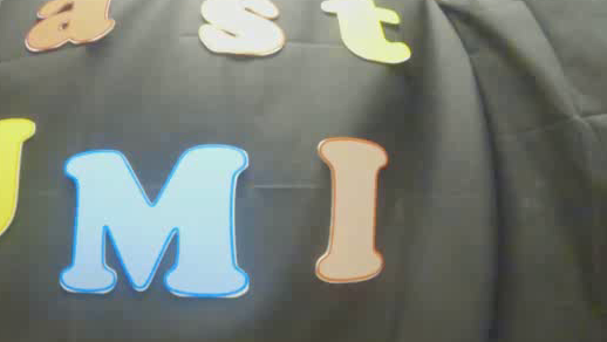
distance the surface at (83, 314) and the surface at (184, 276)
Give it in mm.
203 mm
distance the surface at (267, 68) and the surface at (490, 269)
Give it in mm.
701 mm
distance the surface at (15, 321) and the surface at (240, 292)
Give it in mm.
435 mm
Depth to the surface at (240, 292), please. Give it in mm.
635 mm
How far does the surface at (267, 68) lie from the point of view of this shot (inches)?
31.5 in
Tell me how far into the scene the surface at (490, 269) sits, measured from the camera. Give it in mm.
791 mm
